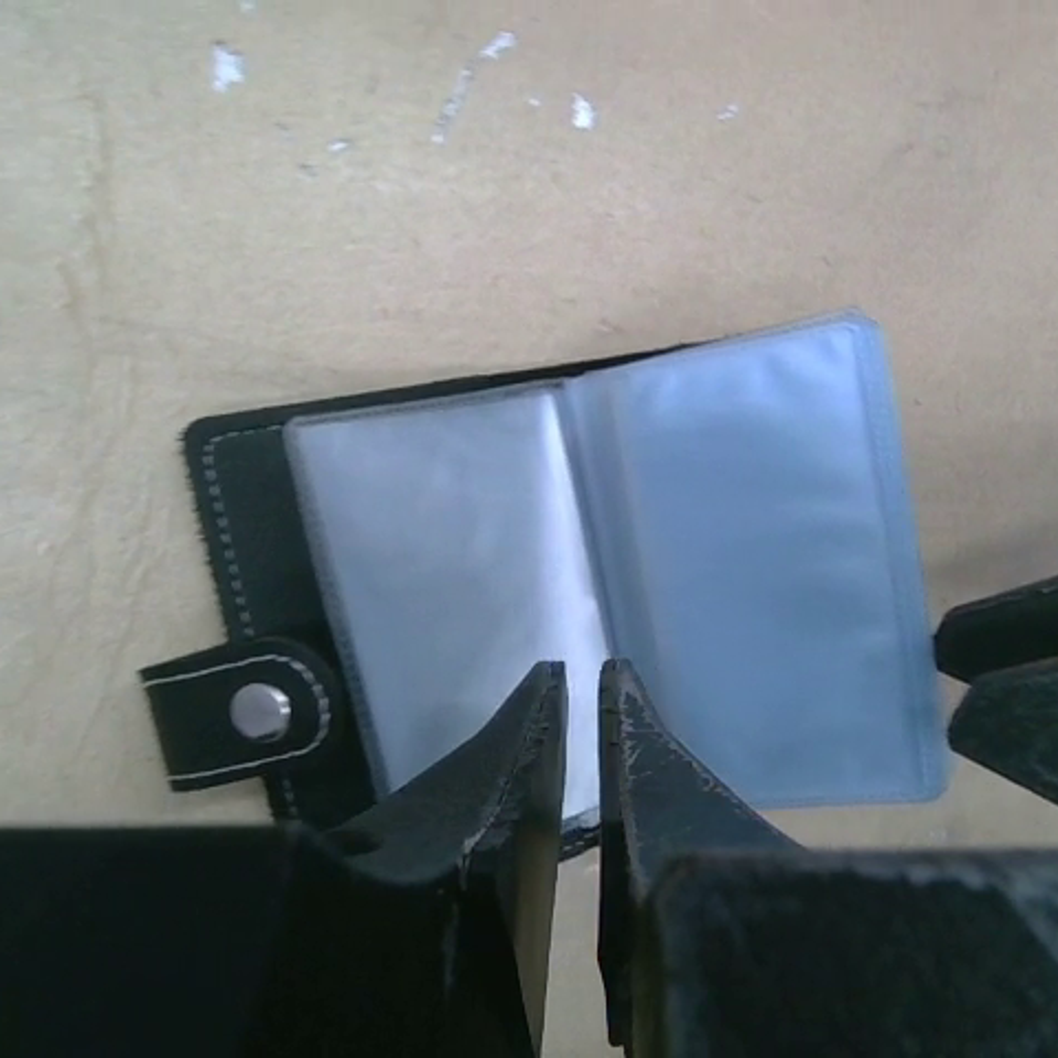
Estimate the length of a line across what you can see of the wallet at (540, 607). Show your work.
Physical span ≈ 13.7 cm
Edges: (170, 662), (916, 552)
Span in the image = √((916 - 170)² + (662 - 552)²) = 754 px
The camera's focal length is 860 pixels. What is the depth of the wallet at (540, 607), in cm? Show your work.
Depth = focal length · physical span / span in the image = 860 · 13.7 / 754 = 15.6 cm
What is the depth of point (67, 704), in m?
0.151
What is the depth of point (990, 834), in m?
0.242
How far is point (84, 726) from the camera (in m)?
0.152
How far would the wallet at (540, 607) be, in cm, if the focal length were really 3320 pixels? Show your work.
Depth = focal length · physical span / span in the image = 3320 · 13.7 / 754 = 60.3 cm
